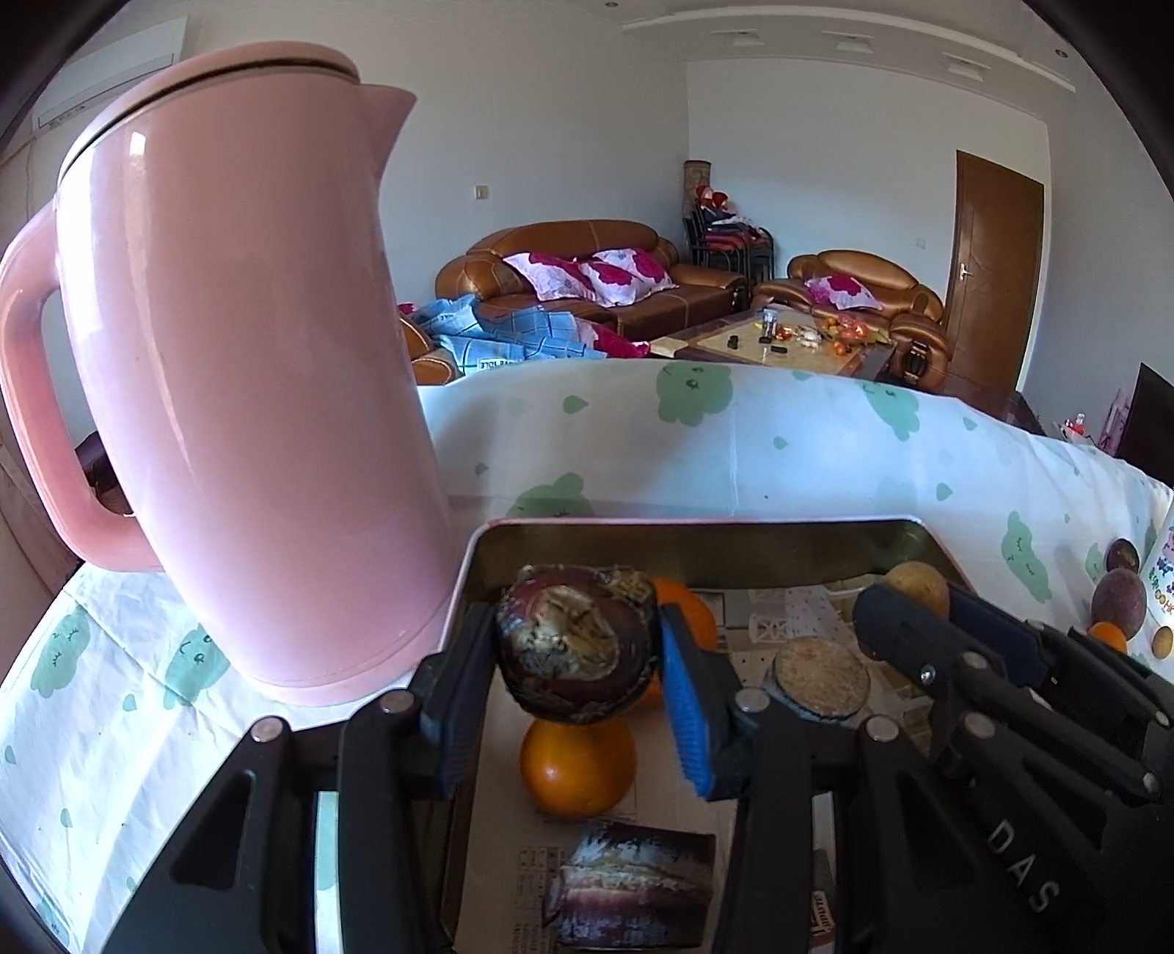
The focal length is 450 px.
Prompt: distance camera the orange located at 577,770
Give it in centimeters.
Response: 11cm

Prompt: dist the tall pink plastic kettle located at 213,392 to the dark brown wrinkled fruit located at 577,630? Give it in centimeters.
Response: 12cm

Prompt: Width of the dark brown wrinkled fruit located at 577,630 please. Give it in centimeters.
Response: 4cm

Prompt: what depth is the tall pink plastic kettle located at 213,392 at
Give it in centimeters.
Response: 9cm

